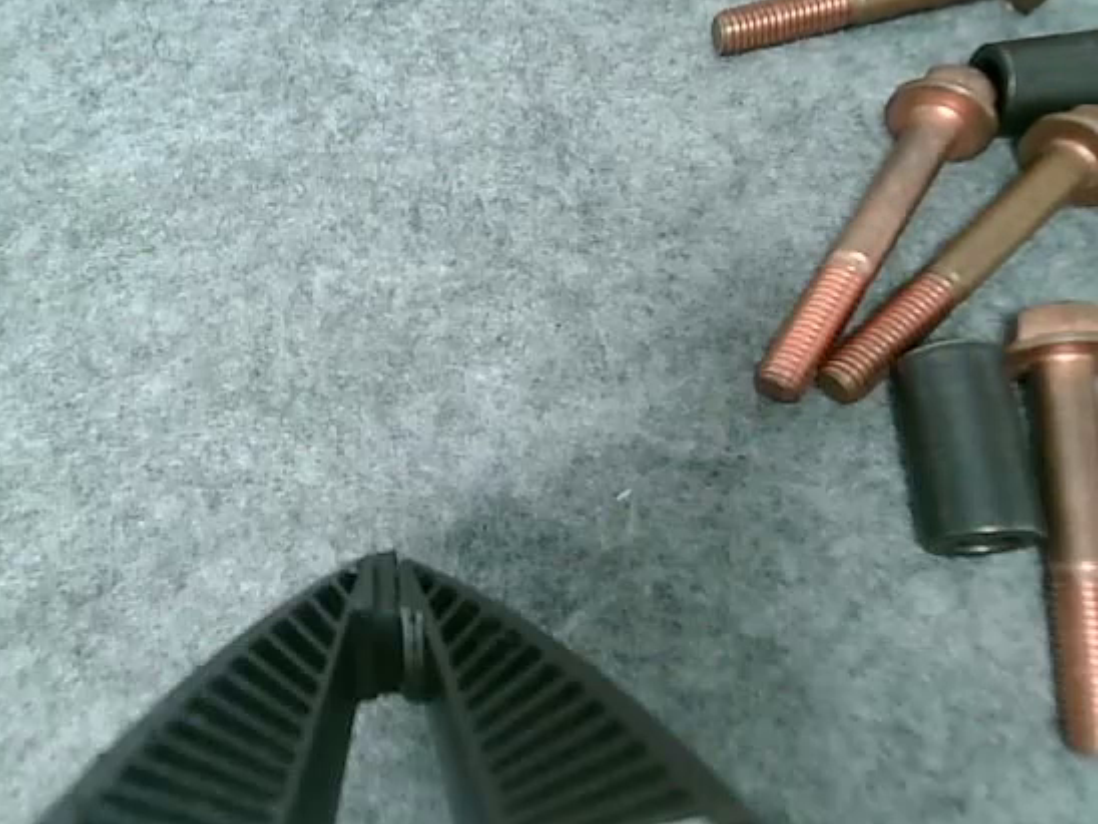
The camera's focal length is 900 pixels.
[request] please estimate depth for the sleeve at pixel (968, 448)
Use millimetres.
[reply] Close to 150 millimetres.
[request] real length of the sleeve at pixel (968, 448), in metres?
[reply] 0.036 metres or so.
